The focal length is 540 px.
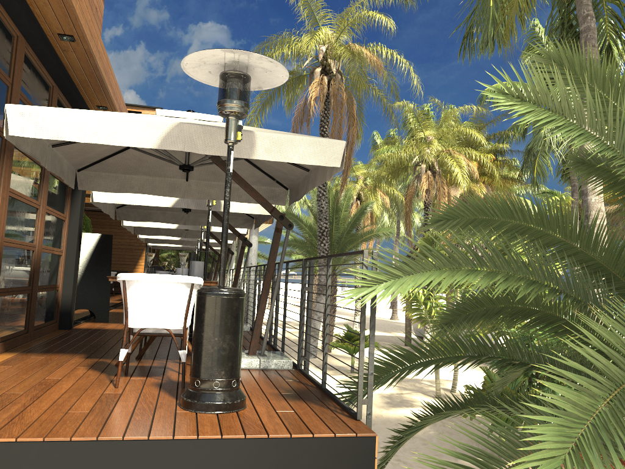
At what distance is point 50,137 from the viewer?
3.68m

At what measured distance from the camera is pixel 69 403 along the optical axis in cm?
321

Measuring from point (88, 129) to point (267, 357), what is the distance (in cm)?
247

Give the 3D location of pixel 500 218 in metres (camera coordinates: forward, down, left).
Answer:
(4.26, -0.05, -1.48)

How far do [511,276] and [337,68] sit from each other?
58.1 ft

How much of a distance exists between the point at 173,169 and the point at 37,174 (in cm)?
138

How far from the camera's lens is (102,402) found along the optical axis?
3.28 m

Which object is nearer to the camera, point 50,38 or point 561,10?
point 50,38

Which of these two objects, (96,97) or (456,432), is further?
(456,432)

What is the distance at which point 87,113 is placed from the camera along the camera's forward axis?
3.76 meters

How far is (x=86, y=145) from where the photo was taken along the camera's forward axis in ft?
16.7

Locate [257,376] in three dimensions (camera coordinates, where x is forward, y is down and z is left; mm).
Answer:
(4401, 1238, 449)

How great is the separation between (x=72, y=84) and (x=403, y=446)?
7.41 m

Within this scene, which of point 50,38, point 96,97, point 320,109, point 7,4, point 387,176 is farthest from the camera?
point 387,176

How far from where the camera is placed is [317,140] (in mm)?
4103

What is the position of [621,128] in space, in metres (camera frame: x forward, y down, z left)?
(2.83, -0.50, -1.61)

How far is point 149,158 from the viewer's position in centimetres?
573

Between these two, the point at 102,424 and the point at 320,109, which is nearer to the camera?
the point at 102,424

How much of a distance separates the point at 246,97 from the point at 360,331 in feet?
5.58

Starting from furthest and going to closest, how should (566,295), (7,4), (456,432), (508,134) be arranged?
1. (508,134)
2. (456,432)
3. (7,4)
4. (566,295)

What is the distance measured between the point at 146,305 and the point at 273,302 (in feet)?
5.07

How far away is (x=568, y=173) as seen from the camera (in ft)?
91.7

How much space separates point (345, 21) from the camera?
18.2 m
